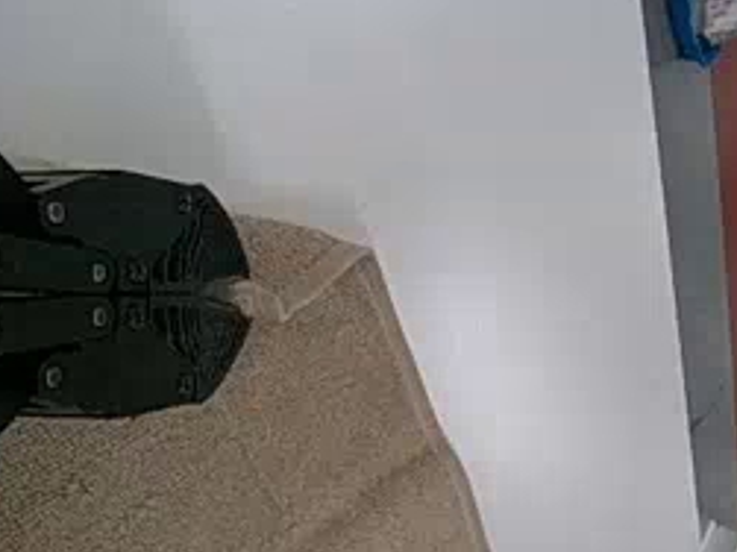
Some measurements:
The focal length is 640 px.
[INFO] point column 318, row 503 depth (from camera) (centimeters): 28.0
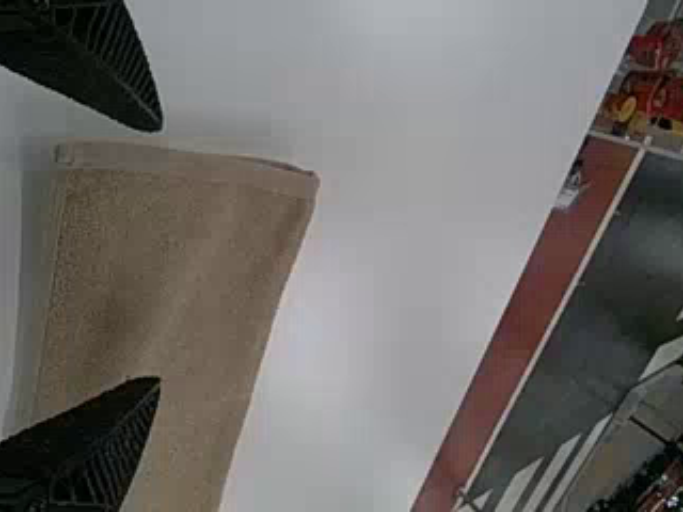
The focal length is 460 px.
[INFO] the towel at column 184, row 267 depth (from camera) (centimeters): 30.6
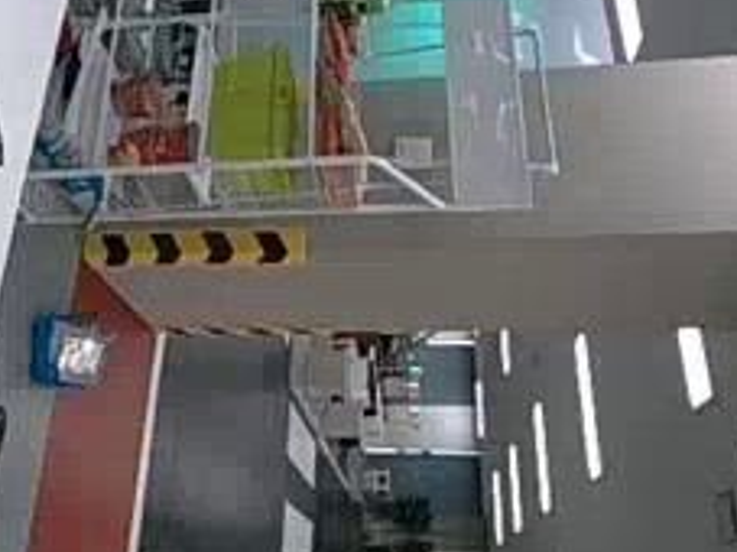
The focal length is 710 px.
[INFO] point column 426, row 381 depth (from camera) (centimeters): 1353.0
